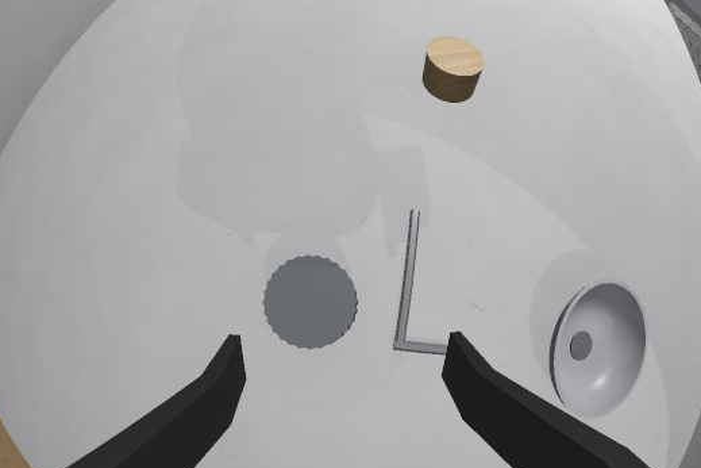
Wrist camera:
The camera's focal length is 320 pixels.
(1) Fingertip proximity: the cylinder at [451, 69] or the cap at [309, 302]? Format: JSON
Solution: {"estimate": "cap"}
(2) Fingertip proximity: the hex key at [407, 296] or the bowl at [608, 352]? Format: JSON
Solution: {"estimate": "hex key"}
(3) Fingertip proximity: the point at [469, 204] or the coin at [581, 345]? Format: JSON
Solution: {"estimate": "point at [469, 204]"}
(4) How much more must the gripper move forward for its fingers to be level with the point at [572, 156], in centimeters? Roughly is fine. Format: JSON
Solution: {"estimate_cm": 11}
